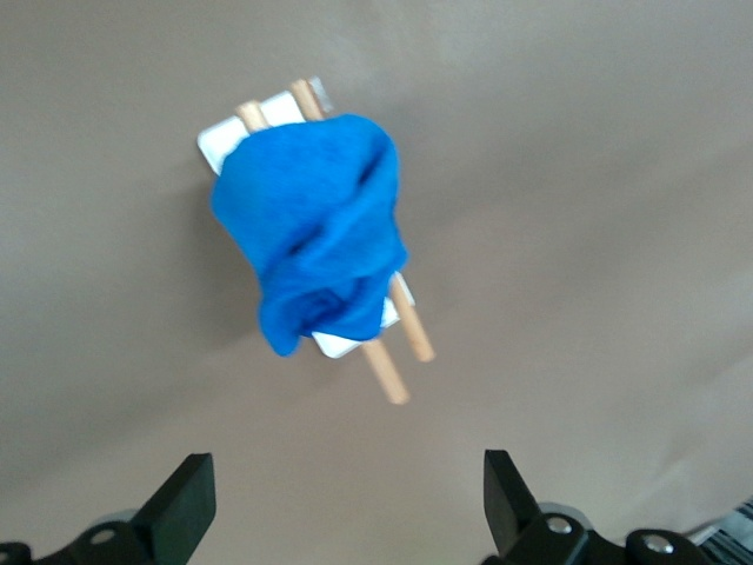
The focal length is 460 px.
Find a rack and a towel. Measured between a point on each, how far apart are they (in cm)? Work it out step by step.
Rack: pixel (384, 371), depth ≈ 34.4 cm
Towel: pixel (315, 230), depth ≈ 25.5 cm
Difference in the image plane ≈ 10.3 cm
Depth difference = 34.4 − 25.5 = 8.9 cm
Straight-line distance = √(difference in the image plane² + depth difference²) = √(10.3² + 8.9²) = 13.6 cm
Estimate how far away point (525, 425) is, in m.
0.587
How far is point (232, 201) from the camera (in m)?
0.282
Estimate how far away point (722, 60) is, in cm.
55.4
